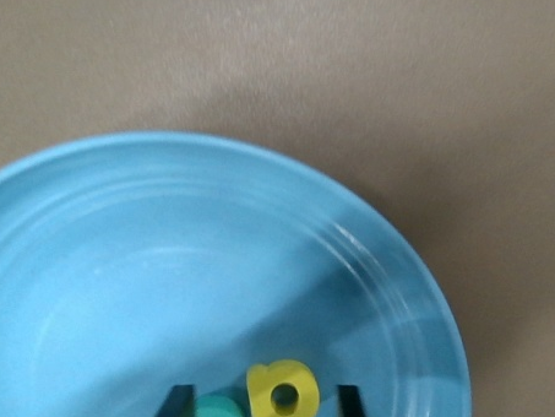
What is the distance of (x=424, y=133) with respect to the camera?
0.162 metres

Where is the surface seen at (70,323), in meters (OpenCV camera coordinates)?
(-0.073, 0.041, 0.168)

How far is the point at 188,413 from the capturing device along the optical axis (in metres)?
0.149

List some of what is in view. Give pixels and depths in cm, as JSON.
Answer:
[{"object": "blue plate", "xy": [82, 298], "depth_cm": 16.6}]

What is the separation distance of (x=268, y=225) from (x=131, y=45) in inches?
2.90

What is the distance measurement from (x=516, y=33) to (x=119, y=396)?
0.614 feet

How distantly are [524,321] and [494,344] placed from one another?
0.014 metres

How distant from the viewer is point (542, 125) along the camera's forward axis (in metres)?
0.162

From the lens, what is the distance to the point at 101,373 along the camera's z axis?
170mm

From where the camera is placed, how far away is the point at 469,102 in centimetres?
16.1

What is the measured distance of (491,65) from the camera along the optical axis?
15.9 cm

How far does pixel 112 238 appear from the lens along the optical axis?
16.2 centimetres

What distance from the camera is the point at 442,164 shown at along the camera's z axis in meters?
0.164

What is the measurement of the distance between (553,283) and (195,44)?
153mm

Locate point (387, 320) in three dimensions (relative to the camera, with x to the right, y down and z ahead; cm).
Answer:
(3.8, 3.8, 15.9)
